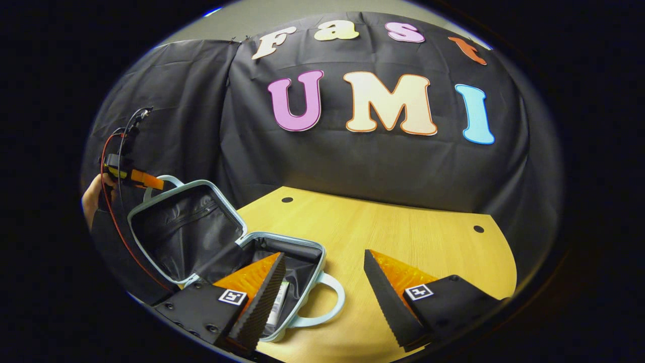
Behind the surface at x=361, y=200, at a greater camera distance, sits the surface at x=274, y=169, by 0.120 metres.
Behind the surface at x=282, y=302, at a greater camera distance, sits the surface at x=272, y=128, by 0.498 metres.
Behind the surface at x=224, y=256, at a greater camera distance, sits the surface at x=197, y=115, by 0.311 metres.
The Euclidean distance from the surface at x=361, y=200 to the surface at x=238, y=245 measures 0.540 metres.
